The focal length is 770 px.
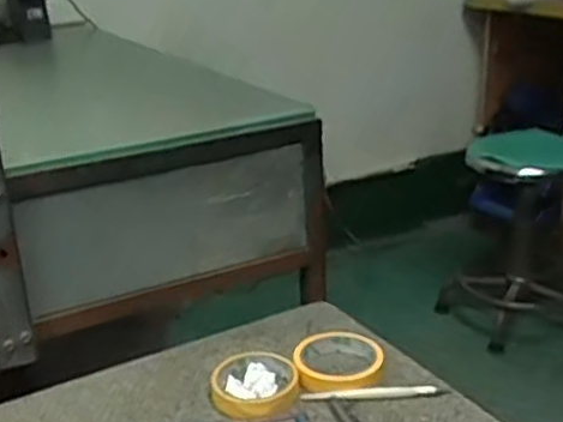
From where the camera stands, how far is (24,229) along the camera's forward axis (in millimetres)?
775

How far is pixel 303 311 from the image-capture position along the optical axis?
3.000ft

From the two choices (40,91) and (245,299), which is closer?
(245,299)

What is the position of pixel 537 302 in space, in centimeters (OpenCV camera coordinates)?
(63.1, 22.7, 190.4)

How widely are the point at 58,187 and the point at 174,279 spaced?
161mm

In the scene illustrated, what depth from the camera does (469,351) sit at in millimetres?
1754

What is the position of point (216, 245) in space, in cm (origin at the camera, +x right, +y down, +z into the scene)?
(-7.4, 3.9, 87.9)

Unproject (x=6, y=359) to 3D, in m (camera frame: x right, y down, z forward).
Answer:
(-0.271, 0.146, 0.748)

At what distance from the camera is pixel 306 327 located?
2.972 feet

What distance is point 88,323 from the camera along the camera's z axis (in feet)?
2.613

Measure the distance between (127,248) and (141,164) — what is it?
99mm

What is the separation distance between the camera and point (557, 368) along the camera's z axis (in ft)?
5.722

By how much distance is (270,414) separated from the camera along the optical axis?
72.6 cm

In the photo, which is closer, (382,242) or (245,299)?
(245,299)

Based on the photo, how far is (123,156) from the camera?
782 mm

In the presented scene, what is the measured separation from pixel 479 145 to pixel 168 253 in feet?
4.062

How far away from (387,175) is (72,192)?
71.25 inches

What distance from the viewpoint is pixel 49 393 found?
2.481 ft

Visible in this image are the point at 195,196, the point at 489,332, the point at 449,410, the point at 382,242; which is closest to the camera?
the point at 449,410

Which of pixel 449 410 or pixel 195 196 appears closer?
pixel 449 410

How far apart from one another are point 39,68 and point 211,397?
3.087ft

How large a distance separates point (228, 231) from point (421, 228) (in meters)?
1.824

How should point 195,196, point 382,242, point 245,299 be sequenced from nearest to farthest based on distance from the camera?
point 195,196 < point 245,299 < point 382,242
